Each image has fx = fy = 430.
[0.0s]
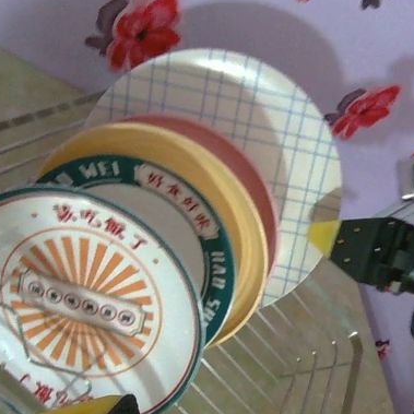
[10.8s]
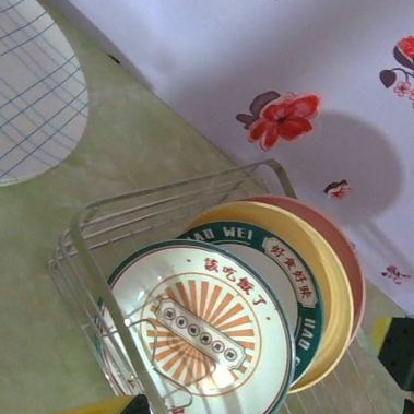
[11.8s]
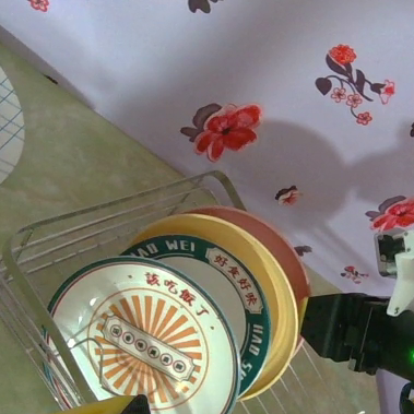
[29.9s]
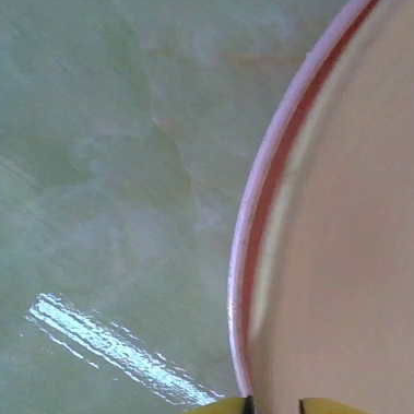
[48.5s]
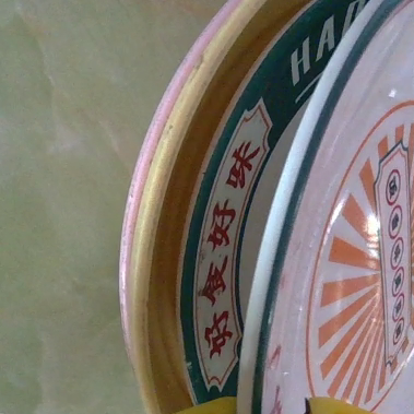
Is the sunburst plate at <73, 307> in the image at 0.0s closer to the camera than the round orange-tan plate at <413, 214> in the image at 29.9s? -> nope
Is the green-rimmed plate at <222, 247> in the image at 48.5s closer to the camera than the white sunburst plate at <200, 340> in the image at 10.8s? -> yep
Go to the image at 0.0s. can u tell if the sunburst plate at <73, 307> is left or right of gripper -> left
